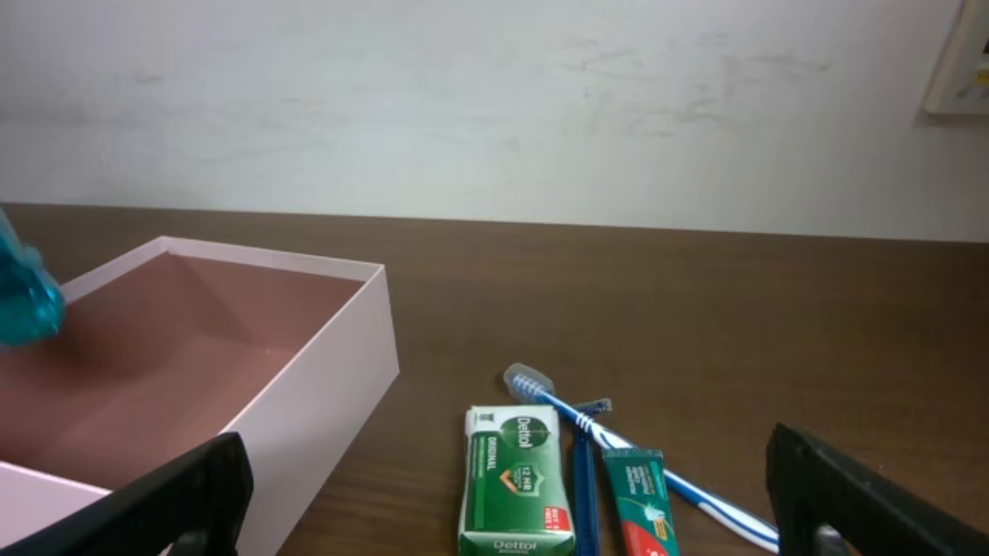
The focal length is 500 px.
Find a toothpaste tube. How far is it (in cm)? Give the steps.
Position in the image: (634, 464)
Edge pixels: (617, 506), (667, 498)
Span in the image = sqrt((667 - 617)^2 + (506 - 498)^2) = 51 px
Real span ≈ 2.7 cm
Distance = focal length * real span / span in the image = 500 * 2.7 / 51 = 26.5 cm
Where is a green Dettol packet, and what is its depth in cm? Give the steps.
Position in the image: (516, 522)
Edge pixels: (467, 481), (561, 481)
Span in the image = 561 - 467 = 94 px
Real span ≈ 4.8 cm
Distance = focal length * real span / span in the image = 500 * 4.8 / 94 = 25.5 cm
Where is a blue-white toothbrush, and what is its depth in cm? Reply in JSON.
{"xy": [530, 386], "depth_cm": 33.3}
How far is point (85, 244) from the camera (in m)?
0.596
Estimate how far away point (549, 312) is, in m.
0.452
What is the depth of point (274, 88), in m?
0.594
